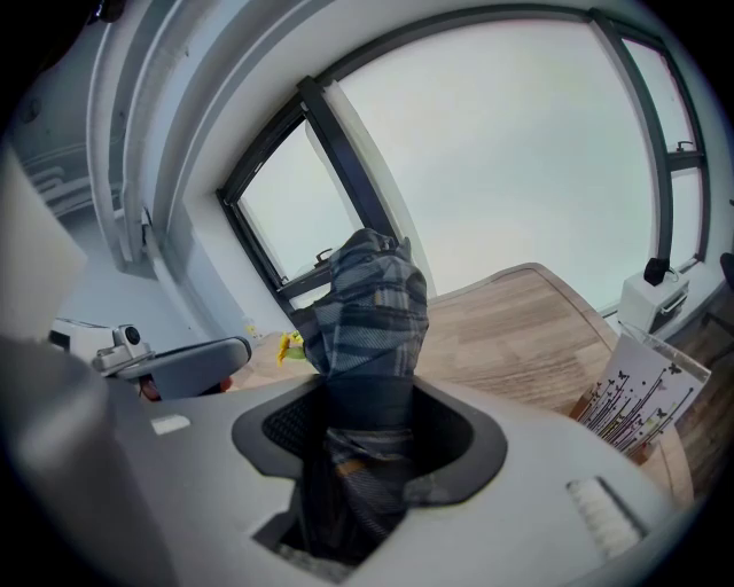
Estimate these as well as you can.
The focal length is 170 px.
Operator: Distance of the point at (507, 184) relative to the wooden table at (517, 334)? Give it in cm.
Robot: Estimated: 63.6 cm.
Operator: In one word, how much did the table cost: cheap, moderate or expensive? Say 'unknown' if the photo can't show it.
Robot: Unknown.
Operator: Quick one: depth of the point at (256, 243)? Give it in cm.
Robot: Its depth is about 103.4 cm.
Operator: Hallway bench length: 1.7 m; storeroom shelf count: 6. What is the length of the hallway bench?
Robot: The hallway bench is 1.7 m long.
Operator: distance from camera to the point at (507, 184)? Give it in cm.
Robot: Looks like 51.4 cm.
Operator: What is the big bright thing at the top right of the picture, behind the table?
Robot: It is a window with dark frames.
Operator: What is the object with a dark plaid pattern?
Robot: It looks like a folded umbrella made of plaid fabric.
Operator: Range to the wooden table at (517, 334)? Give it in cm.
Robot: Estimated at 25.3 cm.
